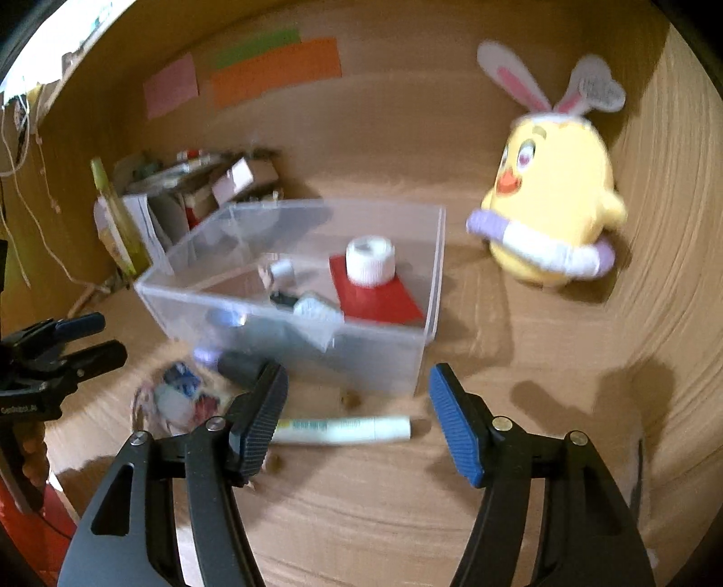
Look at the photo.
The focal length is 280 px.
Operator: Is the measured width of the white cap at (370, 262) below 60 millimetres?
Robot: Yes
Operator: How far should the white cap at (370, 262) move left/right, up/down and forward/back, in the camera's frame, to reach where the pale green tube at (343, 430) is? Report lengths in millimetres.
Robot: Left by 19 millimetres, then down by 111 millimetres, then back by 55 millimetres
